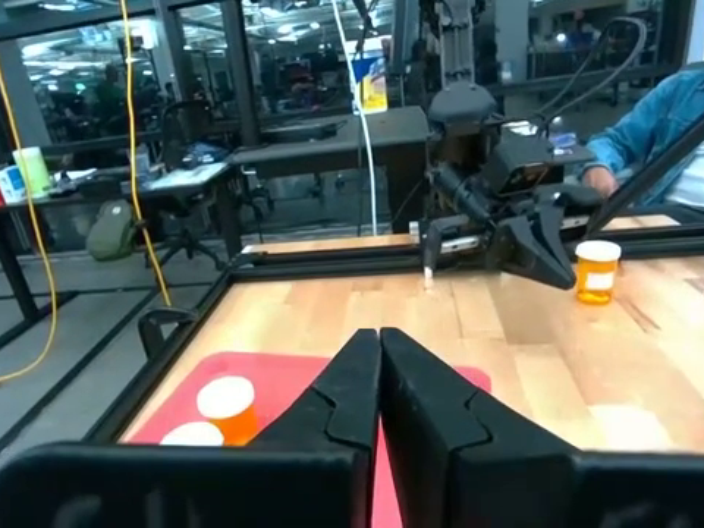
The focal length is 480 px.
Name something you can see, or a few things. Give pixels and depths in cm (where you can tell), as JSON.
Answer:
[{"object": "table", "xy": [492, 330], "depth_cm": 55.6}, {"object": "tray", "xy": [304, 376]}]

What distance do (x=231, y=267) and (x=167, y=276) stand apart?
81.34 inches

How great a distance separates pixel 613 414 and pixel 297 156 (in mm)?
785

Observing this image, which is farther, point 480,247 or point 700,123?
point 700,123

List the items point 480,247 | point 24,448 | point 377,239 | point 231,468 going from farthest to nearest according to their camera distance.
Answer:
point 24,448 → point 377,239 → point 480,247 → point 231,468

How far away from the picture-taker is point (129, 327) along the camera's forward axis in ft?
7.411

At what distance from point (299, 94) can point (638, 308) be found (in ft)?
10.261

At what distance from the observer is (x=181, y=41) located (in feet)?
10.093

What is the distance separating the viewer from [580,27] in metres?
3.194

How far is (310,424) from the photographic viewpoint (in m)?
0.062

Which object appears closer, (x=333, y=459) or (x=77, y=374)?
(x=333, y=459)

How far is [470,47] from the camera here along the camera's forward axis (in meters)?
0.593

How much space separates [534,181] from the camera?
48.2 centimetres

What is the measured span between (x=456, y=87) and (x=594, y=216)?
0.672 feet

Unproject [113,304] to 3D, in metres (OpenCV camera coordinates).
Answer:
(-1.311, 0.221, 2.511)

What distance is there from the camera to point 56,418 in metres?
1.665

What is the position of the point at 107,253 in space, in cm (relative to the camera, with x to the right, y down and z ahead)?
(-145.4, -6.6, 271.8)

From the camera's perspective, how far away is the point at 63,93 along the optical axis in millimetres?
3264
